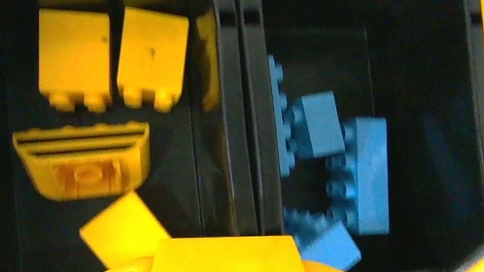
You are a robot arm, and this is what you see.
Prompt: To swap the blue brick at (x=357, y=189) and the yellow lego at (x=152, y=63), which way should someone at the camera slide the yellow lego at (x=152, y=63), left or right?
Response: right

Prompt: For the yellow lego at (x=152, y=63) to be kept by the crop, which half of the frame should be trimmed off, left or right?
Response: right

